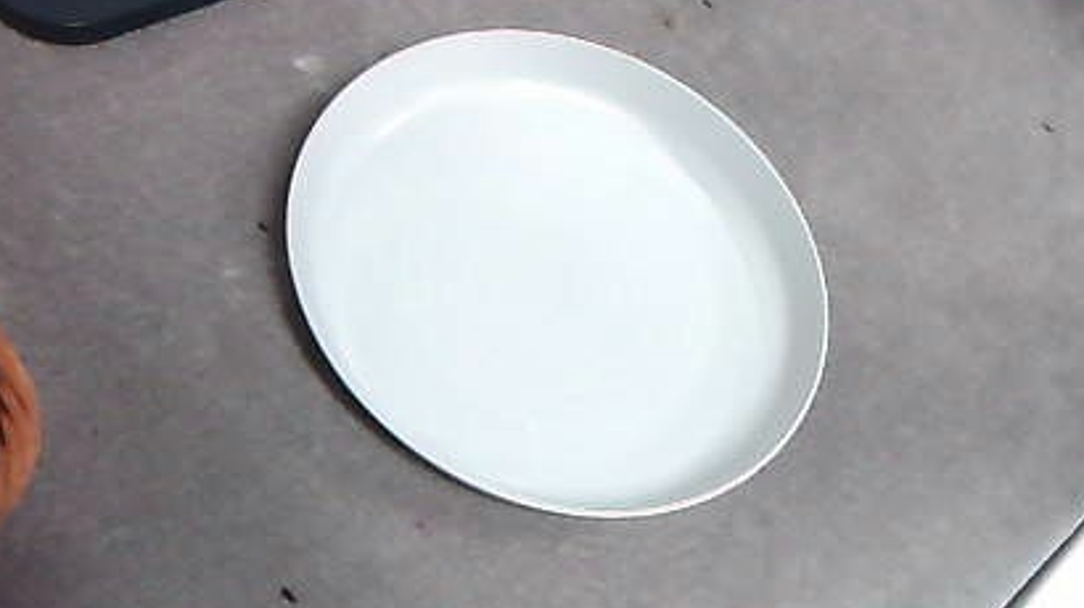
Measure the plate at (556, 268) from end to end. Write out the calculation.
Actual size ≈ 19.0 cm
Endpoints: (322, 110), (790, 437)
Size in the image = √((790 - 322)² + (437 - 110)²) = 571 px
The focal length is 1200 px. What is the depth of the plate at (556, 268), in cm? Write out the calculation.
Distance = focal length × actual size / size in the image = 1200 × 19.0 / 571 = 39.9 cm
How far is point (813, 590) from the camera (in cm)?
40.6
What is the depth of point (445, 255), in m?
0.401
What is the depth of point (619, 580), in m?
0.382
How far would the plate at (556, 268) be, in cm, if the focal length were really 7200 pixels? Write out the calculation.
Distance = focal length × actual size / size in the image = 7200 × 19.0 / 571 = 239.6 cm
